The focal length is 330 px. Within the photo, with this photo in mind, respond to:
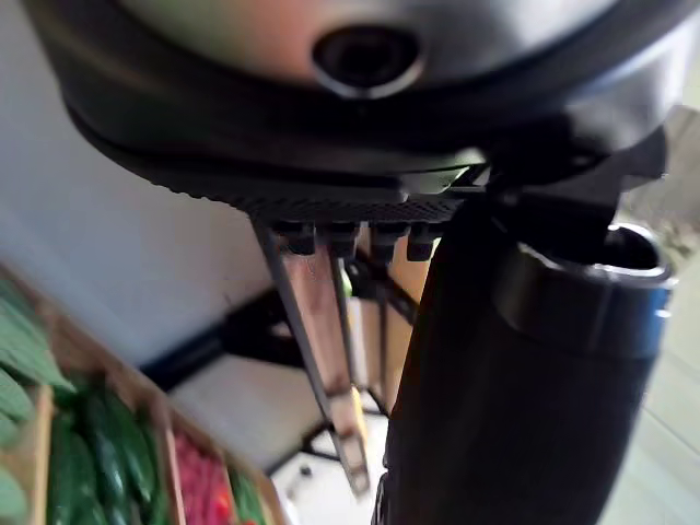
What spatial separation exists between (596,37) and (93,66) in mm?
66

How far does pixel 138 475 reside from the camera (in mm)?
553

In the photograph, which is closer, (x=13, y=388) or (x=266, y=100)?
(x=266, y=100)

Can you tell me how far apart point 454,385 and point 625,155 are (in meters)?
0.049

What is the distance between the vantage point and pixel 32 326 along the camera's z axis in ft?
1.433

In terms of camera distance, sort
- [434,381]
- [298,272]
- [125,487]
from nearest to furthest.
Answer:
[434,381]
[298,272]
[125,487]

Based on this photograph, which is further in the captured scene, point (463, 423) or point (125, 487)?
point (125, 487)

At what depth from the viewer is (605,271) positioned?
5.2 cm

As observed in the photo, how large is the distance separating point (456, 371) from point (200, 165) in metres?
0.059

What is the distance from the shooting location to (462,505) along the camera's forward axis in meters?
0.066

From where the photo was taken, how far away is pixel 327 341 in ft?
1.803

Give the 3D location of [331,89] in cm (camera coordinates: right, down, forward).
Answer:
(-0.5, -2.8, 4.8)

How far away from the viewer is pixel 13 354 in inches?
15.61

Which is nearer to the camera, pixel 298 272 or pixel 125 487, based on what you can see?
pixel 298 272

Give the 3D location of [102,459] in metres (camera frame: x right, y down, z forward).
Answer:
(-0.403, 0.275, 0.499)

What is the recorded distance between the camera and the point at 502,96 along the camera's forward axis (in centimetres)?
4.7

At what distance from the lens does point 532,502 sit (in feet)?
0.198

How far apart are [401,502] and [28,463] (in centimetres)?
53.4

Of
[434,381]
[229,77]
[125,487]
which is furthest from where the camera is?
[125,487]

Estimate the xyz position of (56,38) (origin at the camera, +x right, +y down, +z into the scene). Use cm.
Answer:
(-4.0, -3.1, 4.1)

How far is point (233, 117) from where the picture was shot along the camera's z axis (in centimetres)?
4.9

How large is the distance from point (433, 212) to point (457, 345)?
3.3cm

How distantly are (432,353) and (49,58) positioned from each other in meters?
0.078
